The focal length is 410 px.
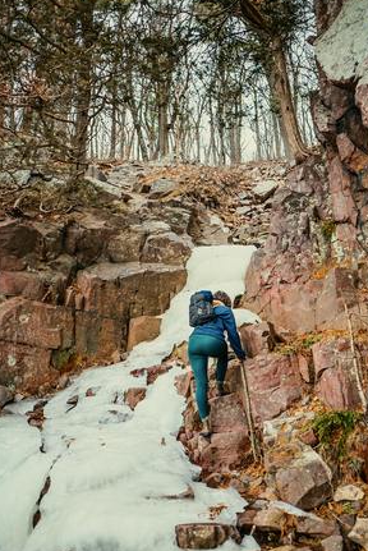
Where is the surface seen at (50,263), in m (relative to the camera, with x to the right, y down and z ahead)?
(-3.09, -0.26, 9.75)

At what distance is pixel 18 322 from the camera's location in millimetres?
8434

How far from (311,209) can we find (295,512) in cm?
574

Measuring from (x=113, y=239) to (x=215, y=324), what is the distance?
5.48m

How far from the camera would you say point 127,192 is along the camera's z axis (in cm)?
1444

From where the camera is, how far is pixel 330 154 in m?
7.40

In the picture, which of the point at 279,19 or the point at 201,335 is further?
the point at 279,19

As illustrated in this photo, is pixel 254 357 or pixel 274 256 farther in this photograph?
pixel 274 256

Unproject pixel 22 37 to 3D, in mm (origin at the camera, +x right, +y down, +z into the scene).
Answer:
(-2915, -4307, 7722)

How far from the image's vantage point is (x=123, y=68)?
855cm

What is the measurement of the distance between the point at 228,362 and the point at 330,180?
149 inches

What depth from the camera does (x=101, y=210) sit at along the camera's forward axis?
472 inches

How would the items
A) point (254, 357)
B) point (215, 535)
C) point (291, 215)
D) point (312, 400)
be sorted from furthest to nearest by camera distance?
point (291, 215) → point (254, 357) → point (312, 400) → point (215, 535)

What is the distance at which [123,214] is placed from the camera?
1216 cm

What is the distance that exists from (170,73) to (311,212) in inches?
185

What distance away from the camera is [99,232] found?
430 inches

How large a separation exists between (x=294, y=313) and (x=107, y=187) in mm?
8402

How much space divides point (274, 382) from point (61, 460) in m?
3.17

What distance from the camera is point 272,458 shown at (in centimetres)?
512

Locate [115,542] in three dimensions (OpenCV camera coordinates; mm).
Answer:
(-697, 2743, 4202)

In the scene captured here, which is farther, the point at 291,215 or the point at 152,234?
the point at 152,234

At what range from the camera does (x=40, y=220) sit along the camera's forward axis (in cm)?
1050

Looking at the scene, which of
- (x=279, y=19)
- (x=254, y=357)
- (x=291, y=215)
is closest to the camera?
(x=254, y=357)
